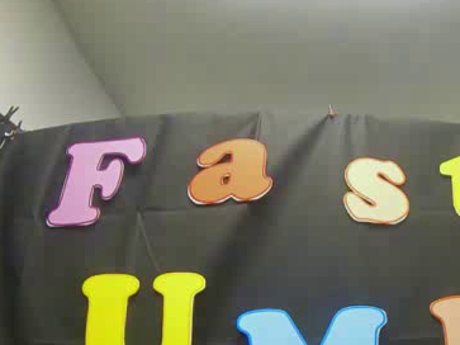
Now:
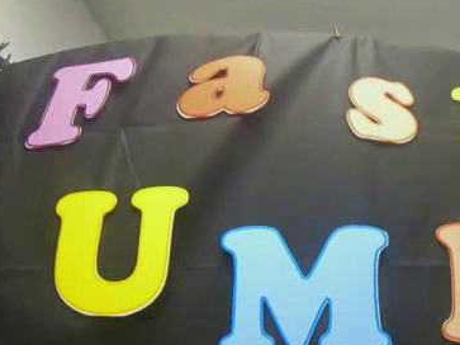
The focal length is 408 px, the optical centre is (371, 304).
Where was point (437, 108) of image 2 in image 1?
[427, 184]
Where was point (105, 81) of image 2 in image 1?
[118, 162]
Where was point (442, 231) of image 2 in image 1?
[435, 306]
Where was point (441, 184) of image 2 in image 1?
[433, 259]
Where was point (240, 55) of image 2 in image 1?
[242, 138]
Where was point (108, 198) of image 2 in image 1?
[130, 281]
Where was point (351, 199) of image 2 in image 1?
[351, 280]
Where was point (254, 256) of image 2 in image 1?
[267, 337]
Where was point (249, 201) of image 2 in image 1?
[259, 284]
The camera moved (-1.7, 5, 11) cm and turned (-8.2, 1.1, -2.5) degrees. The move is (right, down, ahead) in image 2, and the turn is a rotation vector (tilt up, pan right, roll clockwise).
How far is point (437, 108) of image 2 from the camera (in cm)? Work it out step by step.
Same point in image 1: (427, 184)
Lens distortion: too large to triangulate
Depth by eye ≈ 101.0 cm
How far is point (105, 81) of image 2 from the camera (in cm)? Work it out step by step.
Same point in image 1: (118, 162)
Lens distortion: too large to triangulate
Depth by eye ≈ 79.8 cm
